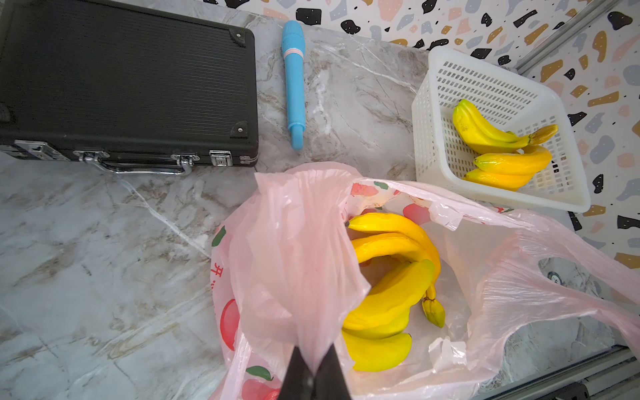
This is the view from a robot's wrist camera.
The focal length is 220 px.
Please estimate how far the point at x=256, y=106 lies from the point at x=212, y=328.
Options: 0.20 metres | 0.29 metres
0.29 metres
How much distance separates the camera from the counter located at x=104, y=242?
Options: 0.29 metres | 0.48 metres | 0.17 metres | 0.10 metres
0.29 metres
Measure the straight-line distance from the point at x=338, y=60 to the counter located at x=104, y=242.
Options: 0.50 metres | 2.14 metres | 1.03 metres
0.50 metres
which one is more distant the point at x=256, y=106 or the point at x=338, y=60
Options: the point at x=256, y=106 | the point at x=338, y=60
the point at x=338, y=60
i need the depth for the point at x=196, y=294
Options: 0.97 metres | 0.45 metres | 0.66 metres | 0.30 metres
0.30 metres
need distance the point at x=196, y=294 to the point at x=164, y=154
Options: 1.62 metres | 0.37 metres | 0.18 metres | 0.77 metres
0.18 metres
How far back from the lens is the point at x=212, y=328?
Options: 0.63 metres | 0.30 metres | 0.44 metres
0.30 metres
